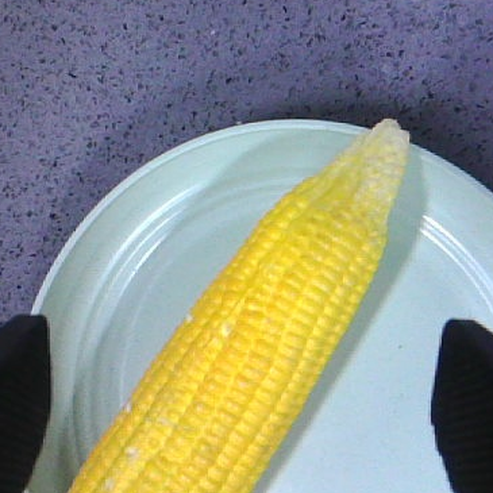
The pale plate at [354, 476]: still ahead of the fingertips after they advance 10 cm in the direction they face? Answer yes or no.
no
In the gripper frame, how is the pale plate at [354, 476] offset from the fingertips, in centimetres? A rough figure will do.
right 4, down 9, forward 7
